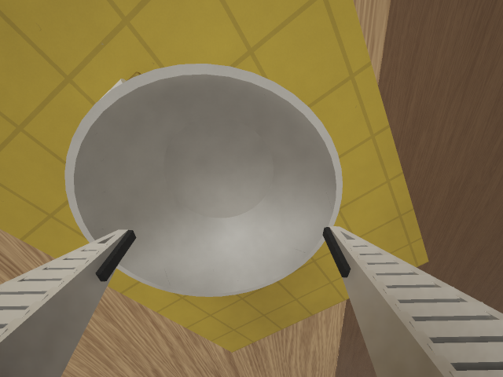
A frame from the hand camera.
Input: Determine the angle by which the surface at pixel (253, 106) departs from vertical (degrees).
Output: about 30°
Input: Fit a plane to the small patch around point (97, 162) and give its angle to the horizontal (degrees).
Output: about 81°
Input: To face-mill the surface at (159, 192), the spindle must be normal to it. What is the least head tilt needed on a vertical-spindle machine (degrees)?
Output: about 48°
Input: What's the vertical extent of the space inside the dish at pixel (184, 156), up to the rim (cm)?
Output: about 6 centimetres
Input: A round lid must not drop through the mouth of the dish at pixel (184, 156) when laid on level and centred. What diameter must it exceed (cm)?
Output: about 14 centimetres
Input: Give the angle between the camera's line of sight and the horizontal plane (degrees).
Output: about 61°
